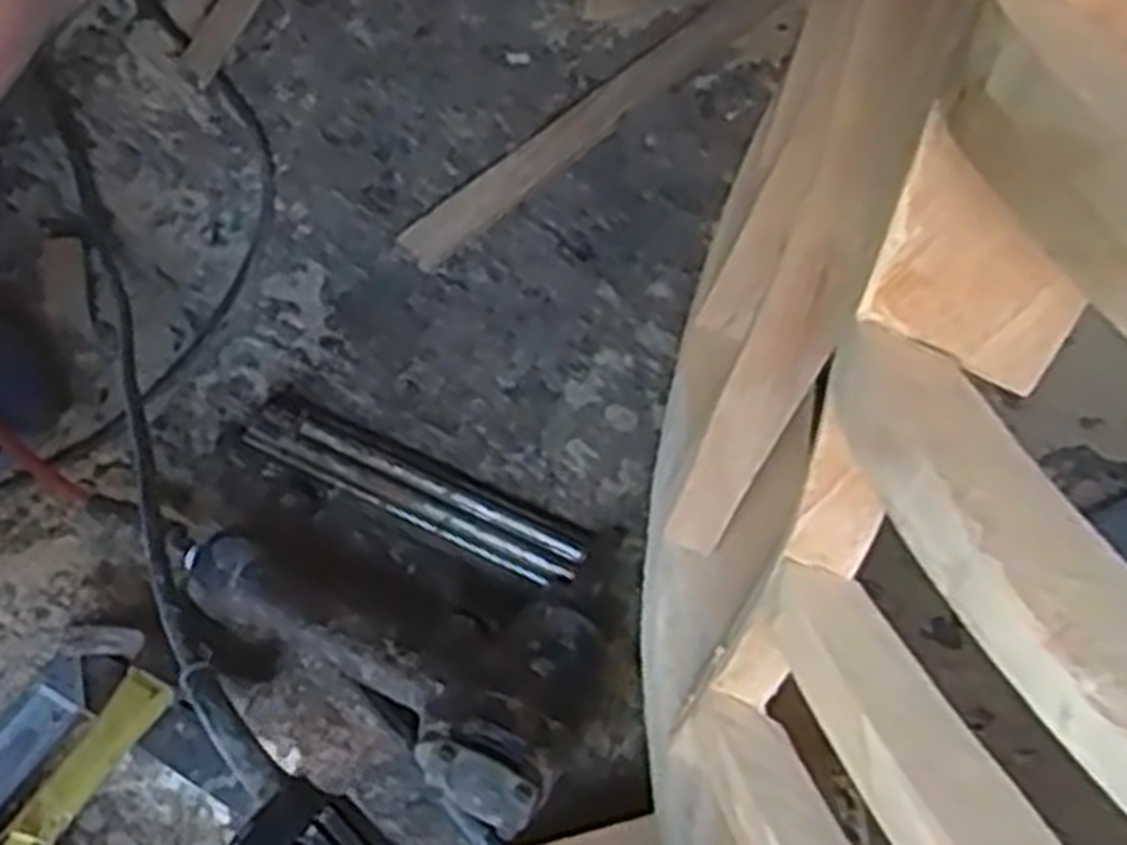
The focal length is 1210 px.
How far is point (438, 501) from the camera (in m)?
0.628
